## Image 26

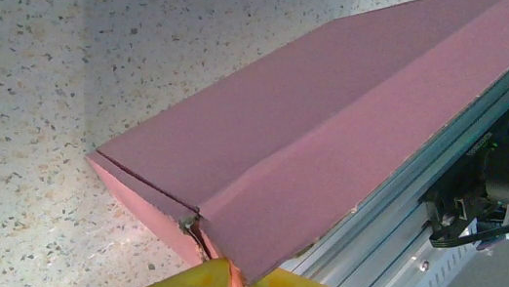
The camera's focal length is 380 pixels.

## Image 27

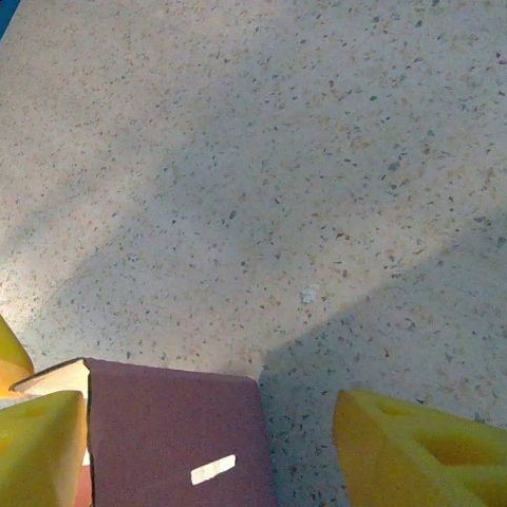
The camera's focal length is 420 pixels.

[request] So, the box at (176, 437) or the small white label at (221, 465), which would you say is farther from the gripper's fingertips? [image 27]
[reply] The small white label.
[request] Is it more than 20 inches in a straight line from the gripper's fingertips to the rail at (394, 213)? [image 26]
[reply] Nope.
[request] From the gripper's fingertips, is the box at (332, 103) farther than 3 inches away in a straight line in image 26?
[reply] Nope.
